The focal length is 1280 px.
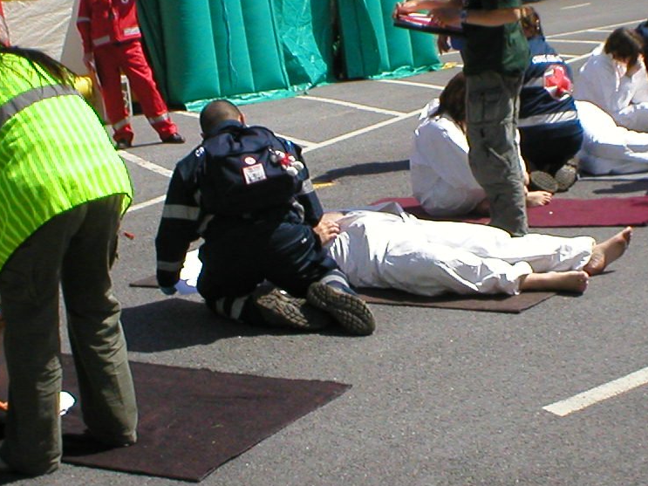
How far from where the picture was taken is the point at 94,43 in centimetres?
1288

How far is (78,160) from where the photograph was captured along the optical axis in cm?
462

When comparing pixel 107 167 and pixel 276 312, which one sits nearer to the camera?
pixel 107 167

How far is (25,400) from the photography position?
479 centimetres

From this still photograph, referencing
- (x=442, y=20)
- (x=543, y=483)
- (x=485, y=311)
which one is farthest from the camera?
(x=442, y=20)

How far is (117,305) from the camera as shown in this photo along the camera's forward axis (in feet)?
16.1

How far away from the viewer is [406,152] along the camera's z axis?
37.9ft

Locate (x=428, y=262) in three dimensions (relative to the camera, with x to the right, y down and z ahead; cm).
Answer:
(56, 10, 681)

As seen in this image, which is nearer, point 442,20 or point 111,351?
point 111,351

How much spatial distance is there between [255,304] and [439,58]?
11.8m

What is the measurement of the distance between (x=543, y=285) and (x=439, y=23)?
2.36 metres

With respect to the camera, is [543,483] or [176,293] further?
[176,293]

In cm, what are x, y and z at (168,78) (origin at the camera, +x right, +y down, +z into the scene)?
(-183, -194, 1510)

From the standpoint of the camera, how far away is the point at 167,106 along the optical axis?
14.9m

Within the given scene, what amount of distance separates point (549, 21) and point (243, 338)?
64.7ft

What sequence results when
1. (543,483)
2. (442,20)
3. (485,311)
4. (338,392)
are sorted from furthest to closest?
(442,20)
(485,311)
(338,392)
(543,483)

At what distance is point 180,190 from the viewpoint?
6.33m

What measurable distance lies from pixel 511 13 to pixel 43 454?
388cm

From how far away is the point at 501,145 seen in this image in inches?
296

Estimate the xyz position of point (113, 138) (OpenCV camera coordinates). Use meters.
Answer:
(-2.11, -1.06, 12.97)

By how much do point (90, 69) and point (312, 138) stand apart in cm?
240

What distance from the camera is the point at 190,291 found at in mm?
7334

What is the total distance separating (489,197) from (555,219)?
1.15 m
